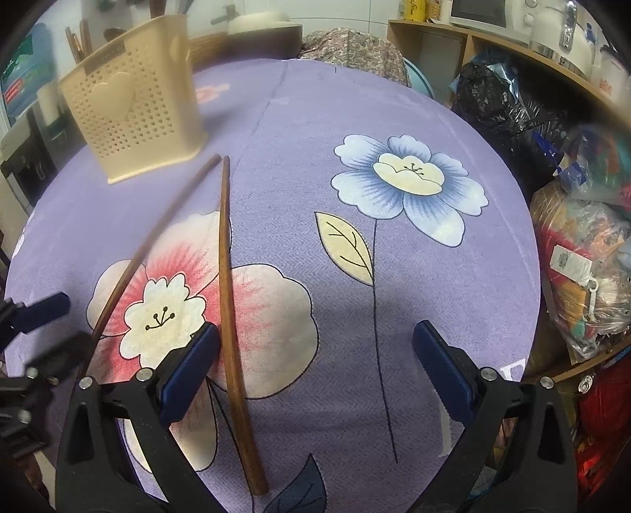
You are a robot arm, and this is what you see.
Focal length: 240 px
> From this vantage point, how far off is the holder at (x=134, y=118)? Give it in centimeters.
Approximately 15.3 cm.
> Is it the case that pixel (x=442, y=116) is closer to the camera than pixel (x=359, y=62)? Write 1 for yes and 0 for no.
1
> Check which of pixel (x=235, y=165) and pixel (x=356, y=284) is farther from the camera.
Pixel (x=235, y=165).
